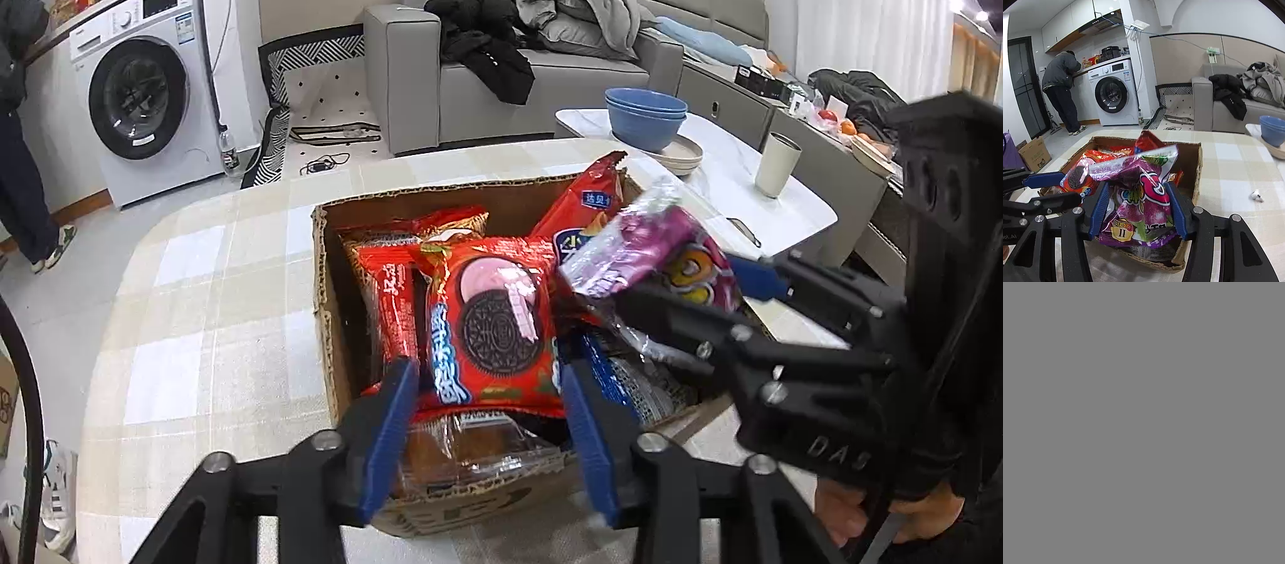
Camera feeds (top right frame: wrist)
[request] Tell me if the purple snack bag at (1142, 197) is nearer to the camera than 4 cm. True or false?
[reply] false
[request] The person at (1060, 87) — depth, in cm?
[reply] about 144.6 cm
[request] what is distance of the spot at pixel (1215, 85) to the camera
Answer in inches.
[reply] about 44.3 in
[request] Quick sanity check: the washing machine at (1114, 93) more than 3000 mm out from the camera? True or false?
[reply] false
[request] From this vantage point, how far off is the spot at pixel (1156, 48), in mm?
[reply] about 1693 mm
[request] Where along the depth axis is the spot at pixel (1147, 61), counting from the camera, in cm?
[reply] about 157.6 cm
